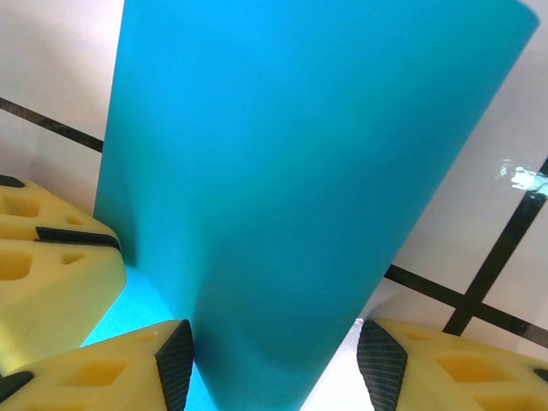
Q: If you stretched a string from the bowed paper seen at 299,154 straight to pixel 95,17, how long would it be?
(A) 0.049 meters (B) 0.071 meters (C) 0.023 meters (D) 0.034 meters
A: B
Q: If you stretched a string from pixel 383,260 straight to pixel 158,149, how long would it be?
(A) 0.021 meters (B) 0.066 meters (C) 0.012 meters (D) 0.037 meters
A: B
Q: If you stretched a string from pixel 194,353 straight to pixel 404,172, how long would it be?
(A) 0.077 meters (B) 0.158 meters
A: A
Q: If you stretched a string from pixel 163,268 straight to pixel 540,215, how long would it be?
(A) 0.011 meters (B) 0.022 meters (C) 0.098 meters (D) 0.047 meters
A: C
